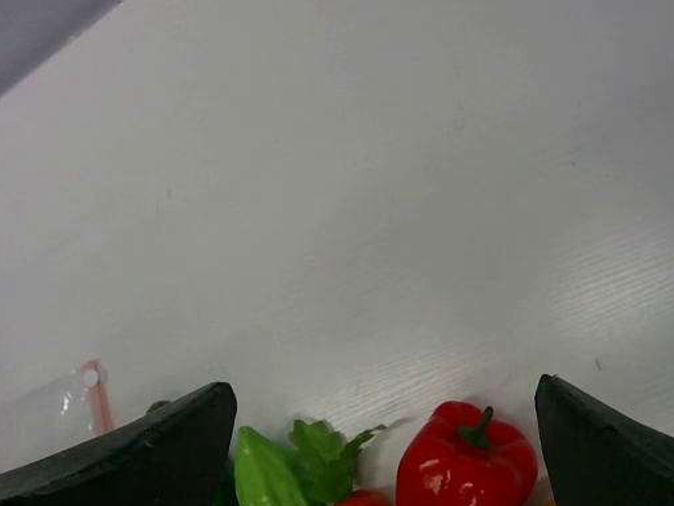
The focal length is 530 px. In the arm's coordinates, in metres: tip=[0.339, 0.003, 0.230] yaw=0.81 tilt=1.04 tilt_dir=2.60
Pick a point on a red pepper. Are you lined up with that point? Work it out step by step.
Red pepper: pixel (465, 486)
Spot straight below the gripper: (504, 388)
Error right in the picture ≈ -0.012 m
Error up in the picture ≈ -0.051 m
Picture right, in the arm's axes = (cos(yaw), sin(yaw)) = (cos(0.81), sin(0.81)) = (0.689, 0.724)
Picture up, in the arm's axes = (-sin(yaw), cos(yaw)) = (-0.724, 0.689)
Move = error right × picture right + error up × picture up = -0.012 × (0.689, 0.724) + (-0.051) × (-0.724, 0.689) = (0.029, -0.044) m
New position = tip + move = (0.339, 0.003) + (0.029, -0.044) = (0.368, -0.041) m
Distance to move = √(0.029² + (-0.044)²) = 0.053 m
Lined up (within 0.02 m)? 0.053 ≥ 0.02, so no
